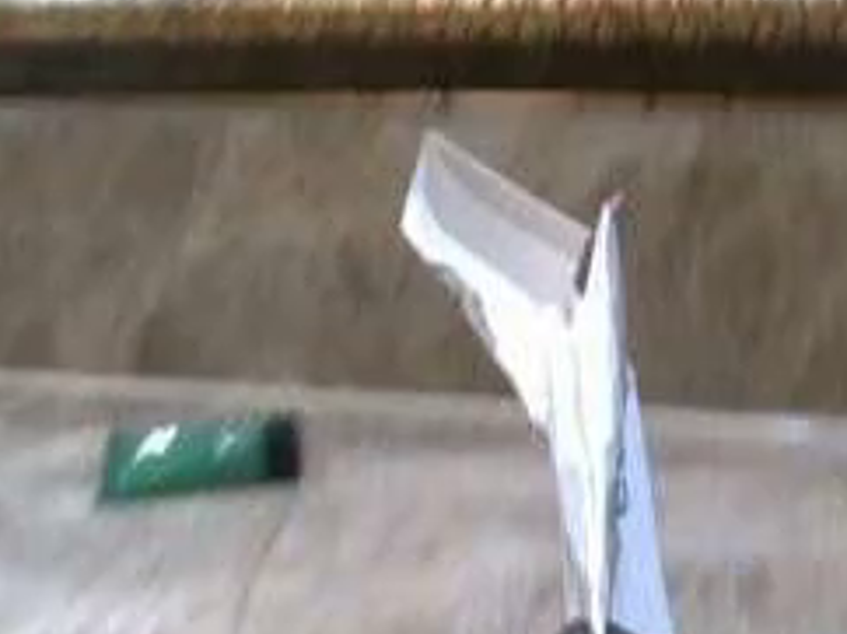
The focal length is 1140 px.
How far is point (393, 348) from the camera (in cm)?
63.7
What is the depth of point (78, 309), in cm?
67.2
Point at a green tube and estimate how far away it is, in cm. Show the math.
Location: (183, 457)
Edge pixels: (106, 467), (298, 446)
Span in pixels = sqrt((298 - 106)^2 + (467 - 446)^2) = 193 px
True span ≈ 9.7 cm
Distance = focal length * true span / span in pixels = 1140 * 9.7 / 193 = 57.3 cm
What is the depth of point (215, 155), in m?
0.635
